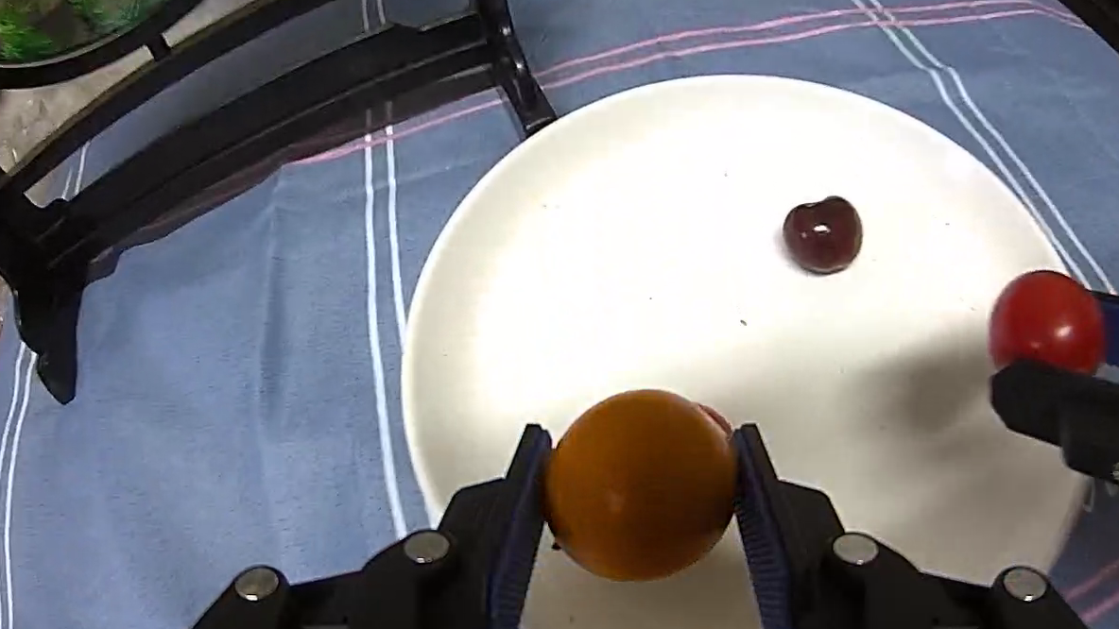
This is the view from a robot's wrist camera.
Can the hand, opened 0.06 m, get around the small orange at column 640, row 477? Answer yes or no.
yes
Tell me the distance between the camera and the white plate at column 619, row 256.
0.237 m
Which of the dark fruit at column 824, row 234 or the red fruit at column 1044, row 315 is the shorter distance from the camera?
the red fruit
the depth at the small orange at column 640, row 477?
0.097 m
